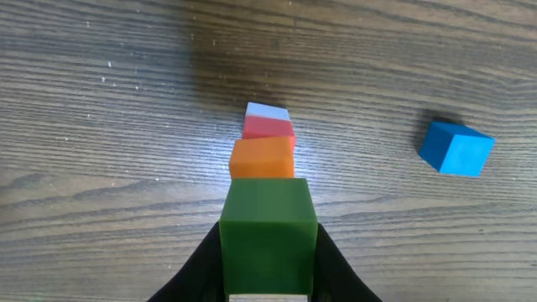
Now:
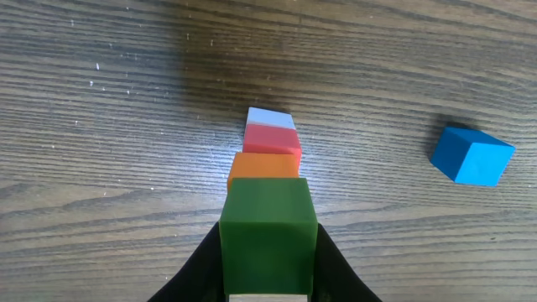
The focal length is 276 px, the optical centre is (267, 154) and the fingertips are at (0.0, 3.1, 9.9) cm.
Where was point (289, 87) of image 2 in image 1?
[285, 84]
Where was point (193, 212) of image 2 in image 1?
[195, 202]
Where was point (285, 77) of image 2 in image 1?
[282, 74]
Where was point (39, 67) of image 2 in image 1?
[57, 65]
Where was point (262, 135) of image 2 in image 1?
[260, 128]
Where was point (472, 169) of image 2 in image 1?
[455, 159]
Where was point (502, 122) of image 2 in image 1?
[485, 118]
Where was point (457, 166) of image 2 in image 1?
[442, 157]
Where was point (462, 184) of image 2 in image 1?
[450, 177]
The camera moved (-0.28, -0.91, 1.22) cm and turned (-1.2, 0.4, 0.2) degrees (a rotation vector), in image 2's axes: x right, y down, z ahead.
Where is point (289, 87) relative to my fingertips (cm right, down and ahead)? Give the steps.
Same point in image 1: (285, 84)
Lens distortion: small
Without the rotation = (285, 84) rotated by (1.2, -0.4, -0.2) degrees = (283, 78)
Parallax in y = 78 - 87 = -9 px, too small to triangulate
Depth by eye ~ 16.1 cm
Right of the camera = (x - centre x) * depth / focal length = (289 - 267) * 16.1 / 276 = 1.3 cm
Down from the camera = (y - centre y) * depth / focal length = (87 - 154) * 16.1 / 276 = -3.9 cm
From the fingertips = (right, down, depth) - fingertips = (1.3, -3.9, 16.1) - (0.0, 3.1, 9.9) = (1.3, -7.0, 6.2) cm
Between the fingers? no
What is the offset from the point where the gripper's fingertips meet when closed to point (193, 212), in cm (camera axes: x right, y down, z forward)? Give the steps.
Same point in image 1: (195, 202)
Lens distortion: small
Without the rotation = (195, 202) rotated by (1.2, -0.4, -0.2) degrees = (193, 196)
Parallax in y = 196 - 212 = -16 px
Pixels from centre = 196 - 154 = 42 px
Depth = (focal length * move down - pixels from centre * move ahead) / parallax = (276 * (-0.91) - 42 * 1.22) / (-16) = (-251.16 - 51.24) / (-16) = -302.4 / (-16) = 18.9 cm
Right of the camera = (x - centre x) * depth / focal length = (193 - 267) * 18.9 / 276 = -5.1 cm
Down from the camera = (y - centre y) * depth / focal length = (212 - 154) * 18.9 / 276 = 4.0 cm
From the fingertips = (right, down, depth) - fingertips = (-5.1, 4.0, 18.9) - (0.0, 3.1, 9.9) = (-5.1, 0.9, 9.0) cm
Between the fingers? no
